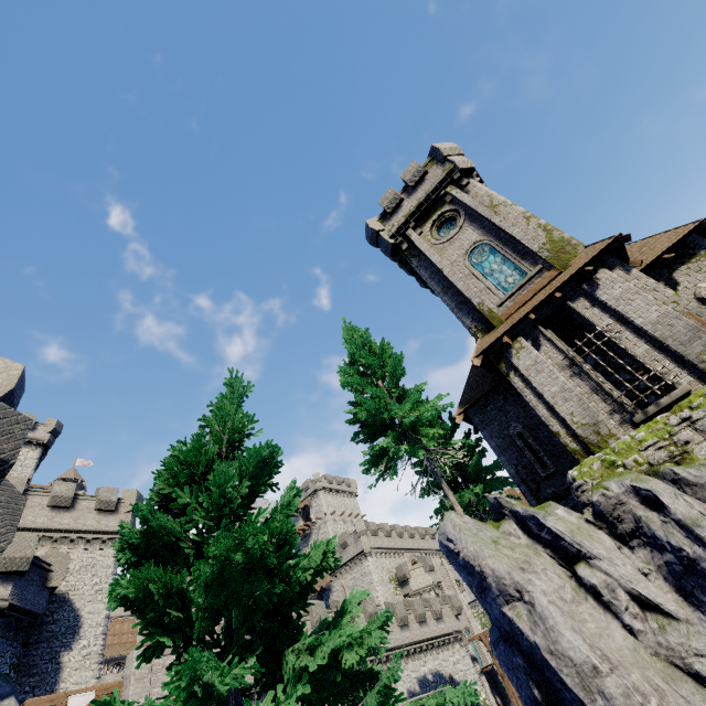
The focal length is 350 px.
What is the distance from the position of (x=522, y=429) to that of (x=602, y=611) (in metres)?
8.59

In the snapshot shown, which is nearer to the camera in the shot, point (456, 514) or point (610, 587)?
point (610, 587)

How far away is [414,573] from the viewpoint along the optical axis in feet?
155

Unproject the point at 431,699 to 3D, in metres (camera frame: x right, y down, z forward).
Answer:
(0.92, 4.05, 4.12)

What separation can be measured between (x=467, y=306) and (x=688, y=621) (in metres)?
13.2

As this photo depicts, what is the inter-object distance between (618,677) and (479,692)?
1505 inches

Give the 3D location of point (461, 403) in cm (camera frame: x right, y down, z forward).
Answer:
(585, 270, 1900)

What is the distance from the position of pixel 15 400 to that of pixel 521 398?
21.0 m

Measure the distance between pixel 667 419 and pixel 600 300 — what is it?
478cm

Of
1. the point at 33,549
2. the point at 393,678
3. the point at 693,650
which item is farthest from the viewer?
the point at 33,549

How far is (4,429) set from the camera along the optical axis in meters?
7.39

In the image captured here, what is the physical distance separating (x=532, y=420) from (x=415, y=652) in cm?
2883

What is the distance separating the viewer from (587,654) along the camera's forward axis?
733 centimetres

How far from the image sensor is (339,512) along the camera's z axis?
214ft

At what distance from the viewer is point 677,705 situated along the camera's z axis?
667 cm

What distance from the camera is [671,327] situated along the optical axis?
1138 cm

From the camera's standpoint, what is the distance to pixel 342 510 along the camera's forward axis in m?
66.1

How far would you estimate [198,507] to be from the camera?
655 centimetres

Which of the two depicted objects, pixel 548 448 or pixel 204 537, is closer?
pixel 204 537

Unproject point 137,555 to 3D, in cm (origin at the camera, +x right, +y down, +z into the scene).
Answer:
(-360, 338, 590)

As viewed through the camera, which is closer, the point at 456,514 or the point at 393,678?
the point at 393,678

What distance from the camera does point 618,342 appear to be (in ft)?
40.0

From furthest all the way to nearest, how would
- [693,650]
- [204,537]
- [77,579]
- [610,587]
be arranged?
1. [77,579]
2. [610,587]
3. [693,650]
4. [204,537]
